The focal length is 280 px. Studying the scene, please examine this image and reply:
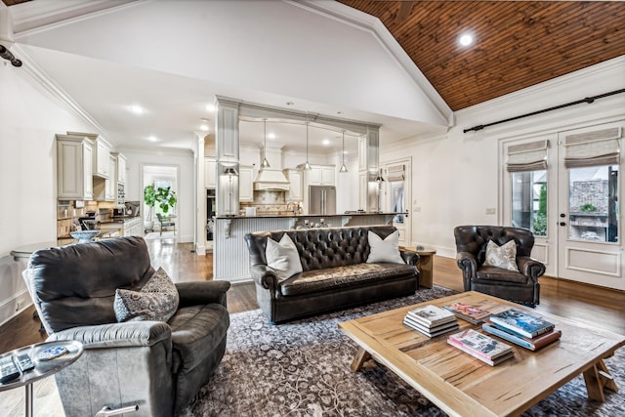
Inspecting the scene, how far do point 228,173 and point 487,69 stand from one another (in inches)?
186

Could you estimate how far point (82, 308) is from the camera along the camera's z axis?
161cm

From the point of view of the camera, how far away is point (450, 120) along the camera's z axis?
609 cm

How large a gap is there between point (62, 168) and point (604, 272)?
8064mm

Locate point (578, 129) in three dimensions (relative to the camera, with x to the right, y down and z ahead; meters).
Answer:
(4.09, -1.22, 4.30)

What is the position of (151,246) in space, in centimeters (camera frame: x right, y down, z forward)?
(-445, 105, 776)

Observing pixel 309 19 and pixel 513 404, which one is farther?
pixel 309 19

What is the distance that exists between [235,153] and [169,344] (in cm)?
351

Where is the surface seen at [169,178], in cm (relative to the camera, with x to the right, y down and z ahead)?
(-627, -133, 1227)

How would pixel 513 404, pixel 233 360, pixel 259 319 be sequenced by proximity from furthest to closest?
pixel 259 319
pixel 233 360
pixel 513 404

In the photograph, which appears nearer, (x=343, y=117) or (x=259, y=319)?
(x=259, y=319)

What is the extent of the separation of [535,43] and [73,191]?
284 inches

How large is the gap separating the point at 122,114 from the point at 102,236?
2.33 metres

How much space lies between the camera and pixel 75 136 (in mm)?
4203

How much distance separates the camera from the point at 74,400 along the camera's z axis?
147cm

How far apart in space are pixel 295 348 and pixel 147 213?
12087 mm

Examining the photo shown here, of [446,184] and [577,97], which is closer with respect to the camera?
[577,97]

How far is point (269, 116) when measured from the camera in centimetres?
497

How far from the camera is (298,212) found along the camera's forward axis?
28.0 feet

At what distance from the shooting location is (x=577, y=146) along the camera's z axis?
4289mm

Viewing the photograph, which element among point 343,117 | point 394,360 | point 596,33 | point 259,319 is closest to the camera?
point 394,360

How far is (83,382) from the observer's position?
1.45 metres

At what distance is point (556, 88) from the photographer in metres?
4.51
